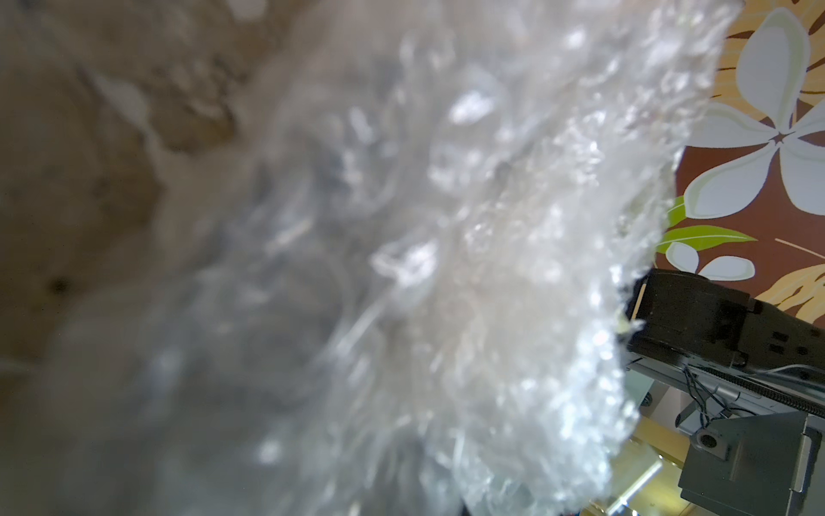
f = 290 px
**Question:** How far would the fingers have to move in a straight line to touch the bubble wrap at (414,400)?
A) 41 mm
B) 77 mm
**Answer:** A

